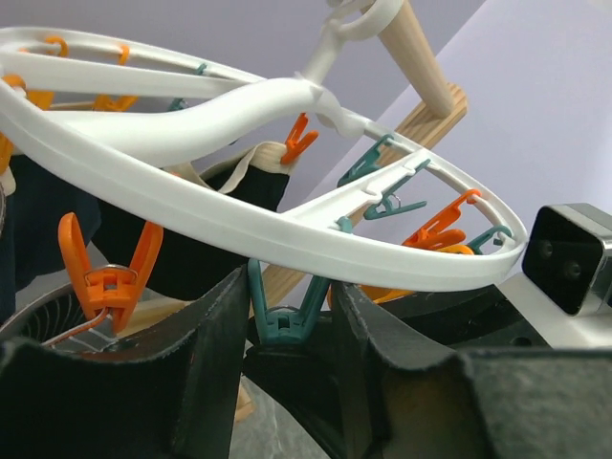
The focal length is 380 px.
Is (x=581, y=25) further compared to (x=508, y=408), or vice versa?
(x=581, y=25)

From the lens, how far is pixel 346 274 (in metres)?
0.124

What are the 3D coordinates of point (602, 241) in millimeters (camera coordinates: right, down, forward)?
(124, 4, 154)

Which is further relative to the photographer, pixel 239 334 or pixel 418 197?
pixel 418 197

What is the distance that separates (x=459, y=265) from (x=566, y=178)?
659 millimetres

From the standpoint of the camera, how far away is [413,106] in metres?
0.778

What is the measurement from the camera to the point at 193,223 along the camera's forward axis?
0.364 ft

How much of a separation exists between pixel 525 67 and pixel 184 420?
834mm

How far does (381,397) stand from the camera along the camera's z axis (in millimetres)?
53

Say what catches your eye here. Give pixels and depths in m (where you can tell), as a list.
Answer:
- white hanger (220, 215)
- dangling teal clip (285, 325): 0.155 m

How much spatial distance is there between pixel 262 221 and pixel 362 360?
0.182 feet

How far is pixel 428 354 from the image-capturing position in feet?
0.218

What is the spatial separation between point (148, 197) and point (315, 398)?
10.7 cm

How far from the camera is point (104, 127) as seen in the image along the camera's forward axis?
5.06 inches

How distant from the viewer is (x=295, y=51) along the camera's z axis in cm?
51.8

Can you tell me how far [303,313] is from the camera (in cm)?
15.5

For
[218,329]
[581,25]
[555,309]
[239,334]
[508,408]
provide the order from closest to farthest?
[508,408], [218,329], [239,334], [555,309], [581,25]

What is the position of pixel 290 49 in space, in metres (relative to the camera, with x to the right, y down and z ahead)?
(-0.020, -0.249, 0.507)
